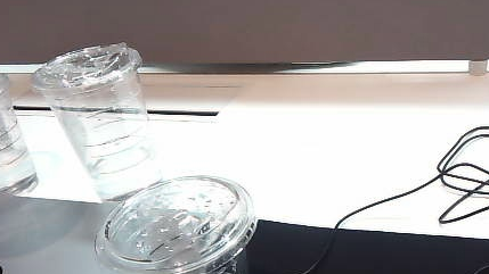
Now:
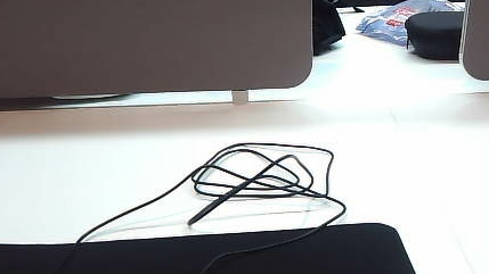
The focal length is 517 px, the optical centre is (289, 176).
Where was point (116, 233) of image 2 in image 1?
[368, 222]
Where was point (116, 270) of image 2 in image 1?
[377, 266]
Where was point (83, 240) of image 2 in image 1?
[340, 226]
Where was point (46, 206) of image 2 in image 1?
[299, 184]
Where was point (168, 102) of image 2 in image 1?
[397, 70]
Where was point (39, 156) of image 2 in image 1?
[284, 127]
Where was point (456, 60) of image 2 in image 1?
out of view
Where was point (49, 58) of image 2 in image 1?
[290, 27]
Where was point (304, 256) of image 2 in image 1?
out of view
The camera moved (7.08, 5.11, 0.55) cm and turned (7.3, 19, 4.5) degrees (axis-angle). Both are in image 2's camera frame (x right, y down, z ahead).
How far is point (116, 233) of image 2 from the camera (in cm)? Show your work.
Match in image 1: (368, 222)
Lens distortion: small
Corrected for the turn = (368, 222) rotated by (-7.3, -19, -4.5) degrees = (201, 291)
Shift in x = 201 - 116 = 85 px
Pixels from centre = 201 - 289 = -88 px
Depth = (focal length × move right - pixels from centre × move ahead) / shift = (517 × 7.08 - (-88) × 0.55) / 85 = (3660.36 - (-48.4)) / 85 = 3708.76 / 85 = 43.6 cm
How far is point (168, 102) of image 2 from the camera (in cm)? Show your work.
Match in image 1: (397, 70)
Lens distortion: small
Corrected for the turn = (397, 70) rotated by (-7.3, -19, -4.5) degrees = (217, 137)
Shift in x = 217 - 168 = 49 px
Pixels from centre = 217 - 289 = -72 px
Depth = (focal length × move right - pixels from centre × move ahead) / shift = (517 × 7.08 - (-72) × 0.55) / 49 = (3660.36 - (-39.6)) / 49 = 3699.96 / 49 = 75.5 cm
